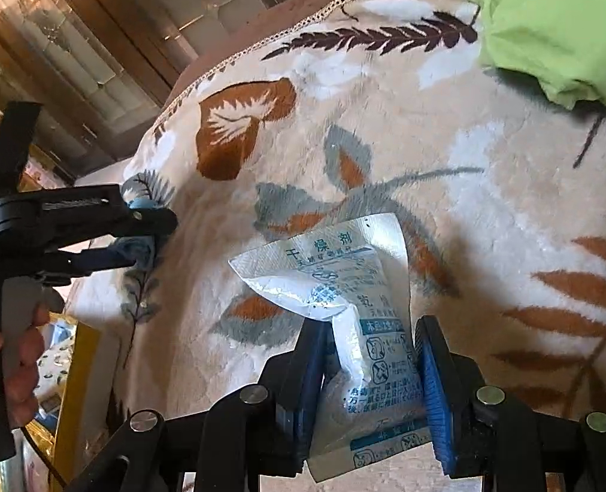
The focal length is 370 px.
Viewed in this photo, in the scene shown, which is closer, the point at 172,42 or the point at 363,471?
the point at 363,471

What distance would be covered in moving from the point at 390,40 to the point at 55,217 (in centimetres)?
28.5

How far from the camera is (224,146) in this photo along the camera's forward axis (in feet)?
0.976

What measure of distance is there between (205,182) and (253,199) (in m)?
0.067

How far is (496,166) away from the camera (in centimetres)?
17.0

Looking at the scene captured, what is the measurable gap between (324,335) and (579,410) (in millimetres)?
103

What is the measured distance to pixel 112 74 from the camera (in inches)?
49.98

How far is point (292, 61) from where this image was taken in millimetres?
330

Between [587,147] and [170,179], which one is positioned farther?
[170,179]

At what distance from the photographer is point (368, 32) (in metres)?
0.299

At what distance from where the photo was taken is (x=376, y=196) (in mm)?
200

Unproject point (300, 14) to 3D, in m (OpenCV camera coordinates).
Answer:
(-0.014, -0.275, 0.381)

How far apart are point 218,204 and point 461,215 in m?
0.174

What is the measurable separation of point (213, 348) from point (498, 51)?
221mm

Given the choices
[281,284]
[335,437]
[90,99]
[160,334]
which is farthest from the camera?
[90,99]

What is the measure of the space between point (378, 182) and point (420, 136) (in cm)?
4.0

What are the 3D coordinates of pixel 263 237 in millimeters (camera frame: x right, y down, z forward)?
(-25, -5, 231)

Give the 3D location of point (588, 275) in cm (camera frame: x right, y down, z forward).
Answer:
(11.7, 1.3, 11.9)

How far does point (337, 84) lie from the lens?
277 mm

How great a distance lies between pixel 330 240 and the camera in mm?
129

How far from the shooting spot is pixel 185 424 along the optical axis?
0.240 ft

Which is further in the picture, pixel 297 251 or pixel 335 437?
pixel 297 251

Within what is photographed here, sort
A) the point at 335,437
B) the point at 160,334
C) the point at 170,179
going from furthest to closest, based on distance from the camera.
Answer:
the point at 170,179, the point at 160,334, the point at 335,437
